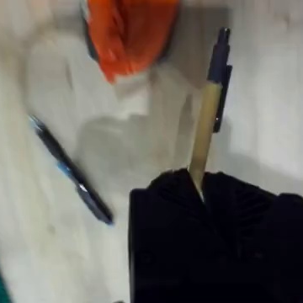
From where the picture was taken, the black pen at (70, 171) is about 32.5 centimeters away.
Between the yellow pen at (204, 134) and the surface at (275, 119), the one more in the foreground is the yellow pen at (204, 134).
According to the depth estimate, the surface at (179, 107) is 31.4 centimeters from the camera.
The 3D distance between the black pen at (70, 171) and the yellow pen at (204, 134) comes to 18.2 centimeters.
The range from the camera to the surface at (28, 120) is 31.7 centimeters.
